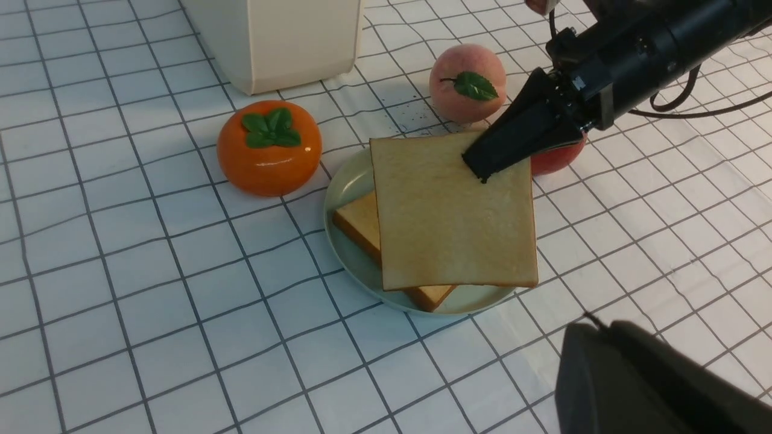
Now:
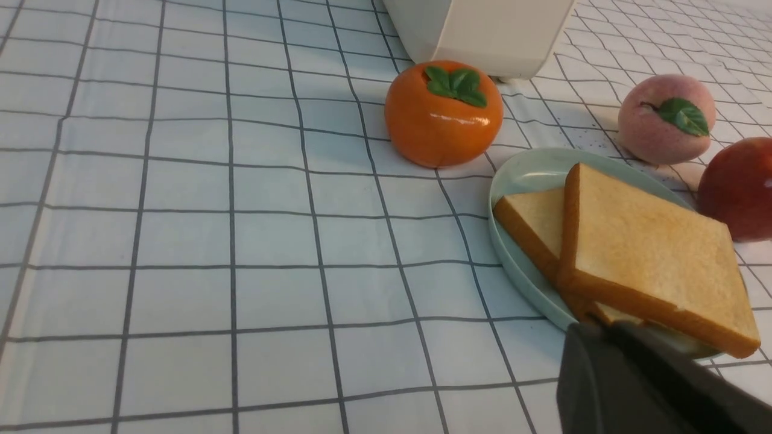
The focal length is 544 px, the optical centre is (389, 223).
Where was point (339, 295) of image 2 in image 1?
[220, 342]
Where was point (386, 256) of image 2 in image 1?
[251, 293]
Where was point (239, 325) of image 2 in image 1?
[147, 394]
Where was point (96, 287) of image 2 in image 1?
[29, 403]
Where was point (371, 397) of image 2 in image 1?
[258, 414]
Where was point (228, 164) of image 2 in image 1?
[99, 256]
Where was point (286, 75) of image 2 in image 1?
[127, 142]
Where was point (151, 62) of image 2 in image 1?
[3, 174]
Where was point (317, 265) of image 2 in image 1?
[196, 322]
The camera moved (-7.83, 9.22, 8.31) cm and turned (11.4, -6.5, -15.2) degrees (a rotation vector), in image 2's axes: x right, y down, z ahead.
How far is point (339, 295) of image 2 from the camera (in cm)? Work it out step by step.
In image 1: (220, 342)
Lens distortion: small
Without the rotation = (220, 342) rotated by (-11.4, 6.5, 15.2) degrees = (238, 412)
Shift in y = 412 - 295 = 117 px
Pixels from centre = 412 - 223 = 189 px
Depth = (focal length · move down - pixels from centre · move ahead) / shift = (544 · 9.22 - 189 · 8.31) / 117 = (5015.68 - 1570.59) / 117 = 3445.09 / 117 = 29.4 cm
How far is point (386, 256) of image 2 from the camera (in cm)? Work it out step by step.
In image 1: (251, 293)
Lens distortion: small
Without the rotation = (251, 293) rotated by (-11.4, 6.5, 15.2) degrees = (282, 371)
Shift in y = 371 - 256 = 115 px
Pixels from centre = 371 - 223 = 148 px
Depth = (focal length · move down - pixels from centre · move ahead) / shift = (544 · 9.22 - 148 · 8.31) / 115 = (5015.68 - 1229.88) / 115 = 3785.8 / 115 = 32.9 cm
